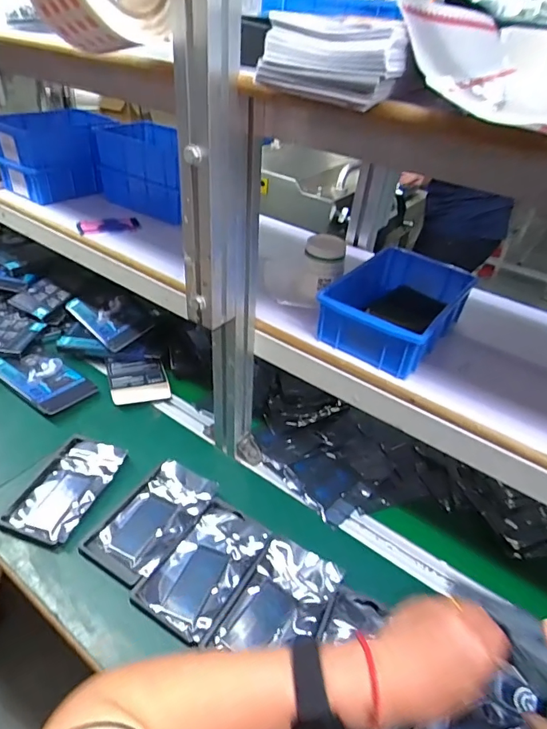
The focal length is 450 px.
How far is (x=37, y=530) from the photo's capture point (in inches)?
22.24

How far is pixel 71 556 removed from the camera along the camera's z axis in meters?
0.551

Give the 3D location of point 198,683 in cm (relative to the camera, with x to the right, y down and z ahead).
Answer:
(-5.7, 24.2, 34.3)

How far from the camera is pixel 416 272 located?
625 millimetres

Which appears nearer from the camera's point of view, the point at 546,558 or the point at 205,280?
the point at 205,280

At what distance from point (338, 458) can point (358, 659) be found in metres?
0.357

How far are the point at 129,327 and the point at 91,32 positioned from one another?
50.4cm

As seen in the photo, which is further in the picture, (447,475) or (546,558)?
(447,475)

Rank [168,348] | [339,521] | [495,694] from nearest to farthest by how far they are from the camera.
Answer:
[495,694], [339,521], [168,348]

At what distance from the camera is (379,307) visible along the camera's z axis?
0.655m

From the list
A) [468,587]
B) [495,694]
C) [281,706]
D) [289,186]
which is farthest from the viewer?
[289,186]

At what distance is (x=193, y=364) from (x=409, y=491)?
42.8 cm

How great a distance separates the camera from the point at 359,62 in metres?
0.298

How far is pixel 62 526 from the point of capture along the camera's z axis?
0.568 meters

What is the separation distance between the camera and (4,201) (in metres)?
0.820

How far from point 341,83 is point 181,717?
46.4 cm

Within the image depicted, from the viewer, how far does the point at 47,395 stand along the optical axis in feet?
2.406

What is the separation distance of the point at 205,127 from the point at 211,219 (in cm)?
8.0

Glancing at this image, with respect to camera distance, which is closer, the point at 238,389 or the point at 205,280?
the point at 205,280

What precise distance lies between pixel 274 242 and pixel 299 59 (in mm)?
425

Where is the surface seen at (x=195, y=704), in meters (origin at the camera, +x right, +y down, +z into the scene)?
(-0.058, 0.250, 0.333)

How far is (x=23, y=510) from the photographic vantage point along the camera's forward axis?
0.587 metres

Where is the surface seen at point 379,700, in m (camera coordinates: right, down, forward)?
(0.077, 0.243, 0.327)
